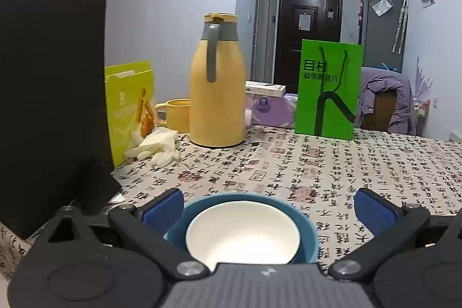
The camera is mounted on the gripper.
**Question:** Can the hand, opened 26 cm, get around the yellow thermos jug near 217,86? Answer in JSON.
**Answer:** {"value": true}

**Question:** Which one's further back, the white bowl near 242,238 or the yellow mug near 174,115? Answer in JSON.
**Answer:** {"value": "yellow mug"}

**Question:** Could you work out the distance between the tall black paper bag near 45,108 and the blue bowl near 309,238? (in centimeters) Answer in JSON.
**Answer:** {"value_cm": 39.5}

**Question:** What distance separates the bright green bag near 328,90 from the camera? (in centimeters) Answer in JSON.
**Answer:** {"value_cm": 75.5}

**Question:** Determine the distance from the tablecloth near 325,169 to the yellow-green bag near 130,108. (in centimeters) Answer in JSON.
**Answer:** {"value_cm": 45.2}

